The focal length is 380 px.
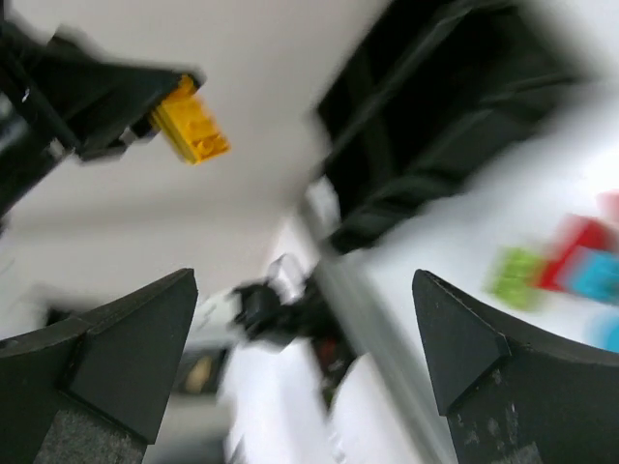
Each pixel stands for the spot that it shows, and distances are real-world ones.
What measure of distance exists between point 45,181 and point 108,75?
1.711 ft

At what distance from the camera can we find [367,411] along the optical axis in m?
0.473

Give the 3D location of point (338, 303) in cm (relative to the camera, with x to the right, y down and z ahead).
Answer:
(3.3, 11.3, 58.4)

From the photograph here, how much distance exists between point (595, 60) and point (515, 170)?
0.330 ft

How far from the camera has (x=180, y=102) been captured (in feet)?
0.886

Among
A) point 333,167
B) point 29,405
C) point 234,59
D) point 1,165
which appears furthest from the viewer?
point 234,59

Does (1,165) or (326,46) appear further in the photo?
(326,46)

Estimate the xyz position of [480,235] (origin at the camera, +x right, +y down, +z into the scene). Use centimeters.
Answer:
(15.9, 0.6, 37.0)

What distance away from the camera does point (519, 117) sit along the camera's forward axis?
31.9cm

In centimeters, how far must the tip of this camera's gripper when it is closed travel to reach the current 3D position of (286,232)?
63.4

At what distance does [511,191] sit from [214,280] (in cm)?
67.7

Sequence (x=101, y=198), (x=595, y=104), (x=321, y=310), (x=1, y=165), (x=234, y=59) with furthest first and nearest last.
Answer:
(x=101, y=198)
(x=234, y=59)
(x=321, y=310)
(x=595, y=104)
(x=1, y=165)

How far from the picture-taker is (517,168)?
343 mm

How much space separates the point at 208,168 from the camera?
0.725 m

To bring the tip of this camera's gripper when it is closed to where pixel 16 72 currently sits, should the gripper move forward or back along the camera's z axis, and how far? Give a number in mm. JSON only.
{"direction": "forward", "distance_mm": 90}

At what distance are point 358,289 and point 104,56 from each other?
52.7 cm

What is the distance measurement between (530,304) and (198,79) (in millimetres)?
321

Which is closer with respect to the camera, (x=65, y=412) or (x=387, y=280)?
(x=65, y=412)

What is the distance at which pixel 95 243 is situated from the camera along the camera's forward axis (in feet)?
2.398

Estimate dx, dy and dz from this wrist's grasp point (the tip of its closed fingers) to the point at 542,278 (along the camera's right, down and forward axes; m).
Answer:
(0.186, 0.021, 0.153)

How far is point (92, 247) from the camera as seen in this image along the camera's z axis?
0.734m

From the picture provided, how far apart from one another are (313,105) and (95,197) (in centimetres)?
43.8

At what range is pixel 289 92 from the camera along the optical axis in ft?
2.291

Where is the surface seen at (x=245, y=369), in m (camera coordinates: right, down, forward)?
(-0.174, 0.337, 0.907)

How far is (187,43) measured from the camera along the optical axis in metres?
0.609

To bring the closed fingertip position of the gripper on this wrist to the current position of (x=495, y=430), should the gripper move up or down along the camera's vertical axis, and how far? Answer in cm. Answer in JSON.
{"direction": "down", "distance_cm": 2.4}

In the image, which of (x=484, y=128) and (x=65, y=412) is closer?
(x=65, y=412)
